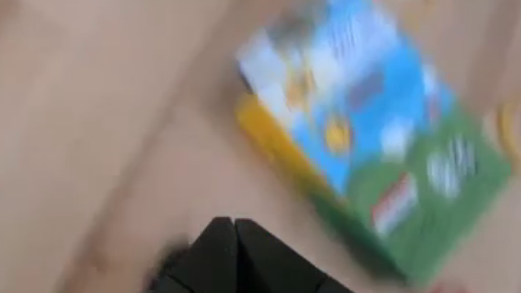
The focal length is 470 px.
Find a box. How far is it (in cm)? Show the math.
Pixel: (353, 115)
Opposite edges: (275, 25), (461, 236)
Apparent span = sqrt((461 - 275)^2 + (236 - 25)^2) = 281 px
Physical span ≈ 10.9 cm
Depth = focal length * physical span / apparent span = 470 * 10.9 / 281 = 18.2 cm
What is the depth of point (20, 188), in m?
0.170
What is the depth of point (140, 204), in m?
0.179
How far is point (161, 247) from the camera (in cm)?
17.8
